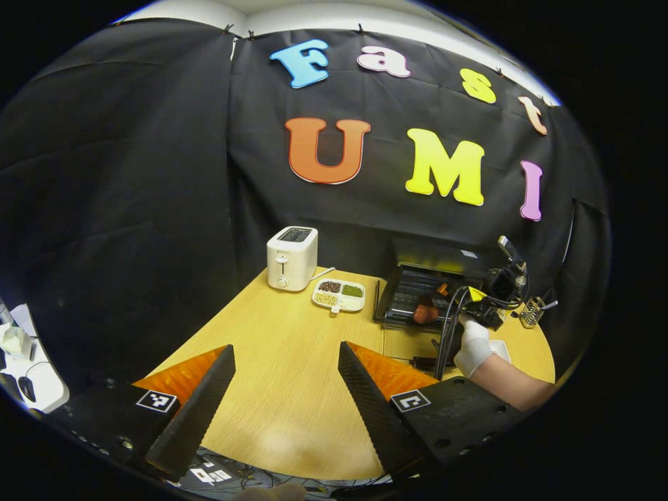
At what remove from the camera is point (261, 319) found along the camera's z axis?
1.634 ft

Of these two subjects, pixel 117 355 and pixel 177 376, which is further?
pixel 117 355

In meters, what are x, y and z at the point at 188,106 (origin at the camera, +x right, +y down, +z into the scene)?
(-0.450, -0.568, 0.475)

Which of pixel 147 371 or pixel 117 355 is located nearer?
pixel 117 355

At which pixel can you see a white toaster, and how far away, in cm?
[292, 257], 58.0 cm

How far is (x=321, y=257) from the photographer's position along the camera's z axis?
33.66 inches

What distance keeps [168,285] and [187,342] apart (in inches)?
15.38

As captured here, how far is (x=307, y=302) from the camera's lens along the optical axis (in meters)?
0.600

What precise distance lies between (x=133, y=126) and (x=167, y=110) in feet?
0.422

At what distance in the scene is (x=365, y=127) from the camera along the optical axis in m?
0.694

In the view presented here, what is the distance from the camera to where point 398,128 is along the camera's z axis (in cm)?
68.4

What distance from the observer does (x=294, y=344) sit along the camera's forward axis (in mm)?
442

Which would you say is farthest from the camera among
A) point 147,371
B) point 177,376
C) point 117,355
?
point 147,371

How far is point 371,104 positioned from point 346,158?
279 millimetres

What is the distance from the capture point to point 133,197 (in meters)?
0.447

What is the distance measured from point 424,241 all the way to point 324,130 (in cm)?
58.5

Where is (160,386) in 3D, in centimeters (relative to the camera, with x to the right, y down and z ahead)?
(-8.0, 7.7, 6.3)

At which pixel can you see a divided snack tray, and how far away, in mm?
(339,295), 635 mm

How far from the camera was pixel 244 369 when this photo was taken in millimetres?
347
